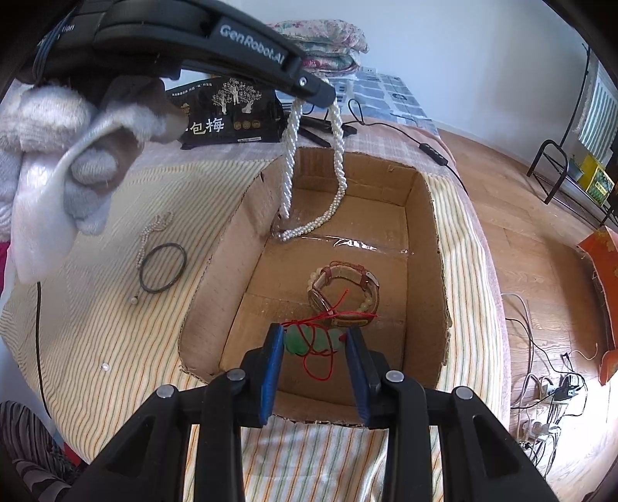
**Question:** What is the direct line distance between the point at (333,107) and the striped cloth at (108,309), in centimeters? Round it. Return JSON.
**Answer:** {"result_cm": 32}

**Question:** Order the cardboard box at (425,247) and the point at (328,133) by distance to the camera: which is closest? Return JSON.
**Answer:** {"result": "cardboard box at (425,247)"}

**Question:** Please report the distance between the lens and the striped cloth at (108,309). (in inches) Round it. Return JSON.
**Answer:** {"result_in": 8}

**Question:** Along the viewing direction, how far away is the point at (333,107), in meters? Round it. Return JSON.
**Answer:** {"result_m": 0.14}

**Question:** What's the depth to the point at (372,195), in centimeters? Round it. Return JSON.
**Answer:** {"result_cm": 29}

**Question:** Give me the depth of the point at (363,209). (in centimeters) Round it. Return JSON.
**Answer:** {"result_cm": 28}

